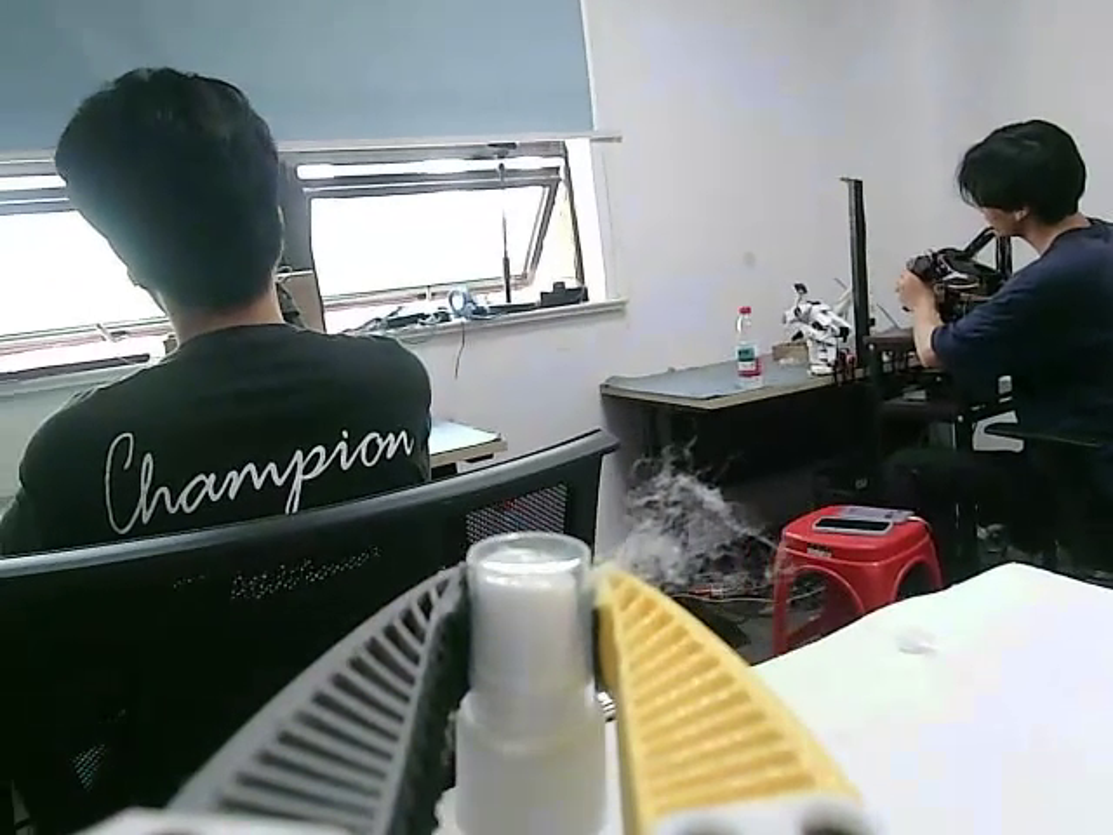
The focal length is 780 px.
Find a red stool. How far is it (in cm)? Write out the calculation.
Position in the image: (863, 569)
Endpoints: (774, 592), (928, 528)
Apparent span = sqrt((928 - 774)**2 + (592 - 528)**2) = 167 px
Physical span ~ 35.8 cm
Depth = focal length * physical span / apparent span = 780 * 35.8 / 167 = 167.2 cm
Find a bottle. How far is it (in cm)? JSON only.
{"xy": [748, 355], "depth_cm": 228.1}
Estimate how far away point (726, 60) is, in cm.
252.7
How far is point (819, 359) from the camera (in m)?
2.24
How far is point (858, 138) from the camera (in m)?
2.72
